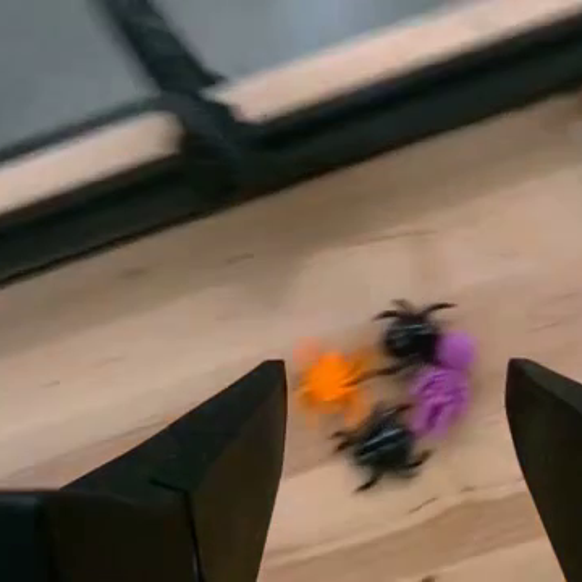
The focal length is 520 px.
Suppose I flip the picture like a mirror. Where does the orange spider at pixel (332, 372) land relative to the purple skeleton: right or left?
right
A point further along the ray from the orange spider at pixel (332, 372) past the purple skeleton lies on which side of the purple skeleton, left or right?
right
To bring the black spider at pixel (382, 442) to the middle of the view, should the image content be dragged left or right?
left
